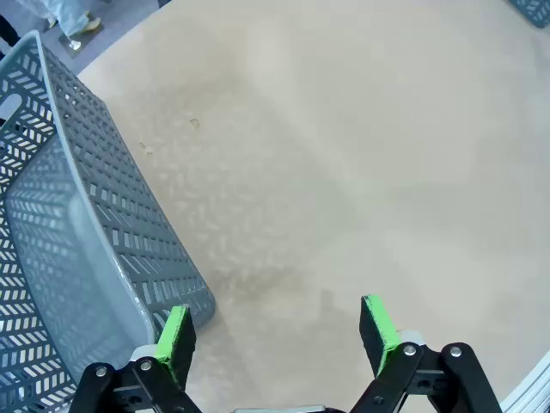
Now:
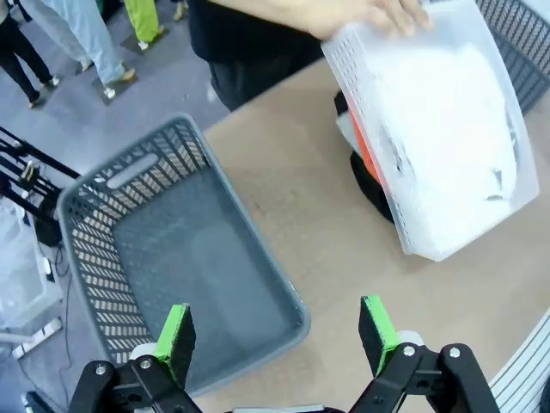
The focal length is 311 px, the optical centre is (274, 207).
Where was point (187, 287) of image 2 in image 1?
[70, 266]
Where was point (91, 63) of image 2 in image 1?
[56, 18]
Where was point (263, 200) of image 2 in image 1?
[156, 137]
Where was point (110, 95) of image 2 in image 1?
[76, 48]
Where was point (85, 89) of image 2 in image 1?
[52, 46]
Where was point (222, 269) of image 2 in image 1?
[104, 241]
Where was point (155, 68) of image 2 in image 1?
[121, 13]
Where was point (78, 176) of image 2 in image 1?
hidden
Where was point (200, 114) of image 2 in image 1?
hidden
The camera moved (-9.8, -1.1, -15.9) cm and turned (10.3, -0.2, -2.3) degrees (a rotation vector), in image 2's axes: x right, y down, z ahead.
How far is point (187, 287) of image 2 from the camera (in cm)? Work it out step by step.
Same point in image 1: (70, 266)
Lens distortion: too large to triangulate
Estimated depth ≈ 42.6 cm
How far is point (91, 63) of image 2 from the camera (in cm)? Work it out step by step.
Same point in image 1: (56, 18)
Lens distortion: too large to triangulate
Estimated depth ≈ 200.6 cm
